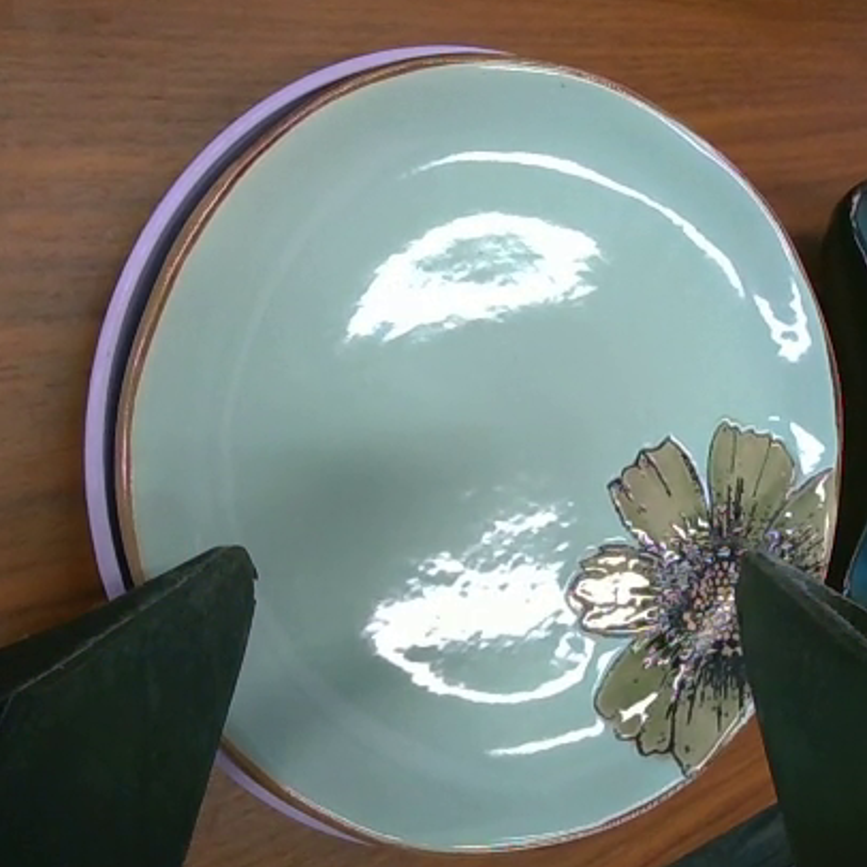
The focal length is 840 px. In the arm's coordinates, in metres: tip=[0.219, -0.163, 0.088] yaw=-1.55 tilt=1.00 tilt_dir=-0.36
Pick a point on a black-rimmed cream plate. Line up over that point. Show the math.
Black-rimmed cream plate: at (479, 359)
Going straight down, the gripper lands at: (375, 544)
Gap right in the picture ≈ 0.027 m
Gap up in the picture ≈ 0.046 m
Picture right, in the arm's axes = (cos(yaw), sin(yaw)) = (cos(-1.55), sin(-1.55)) = (0.021, -1.000)
Picture up, in the arm's axes = (-sin(yaw), cos(yaw)) = (1.000, 0.021)
Move = gap right × picture right + gap up × picture up = 0.027 × (0.021, -1.000) + 0.046 × (1.000, 0.021) = (0.047, -0.026) m
Target = tip + move = (0.219, -0.163) + (0.047, -0.026) = (0.266, -0.189) m
Distance to move = √(0.047² + (-0.026)²) = 0.054 m
Lined up to begin with (within 0.02 m)? 0.054 ≥ 0.02, so no
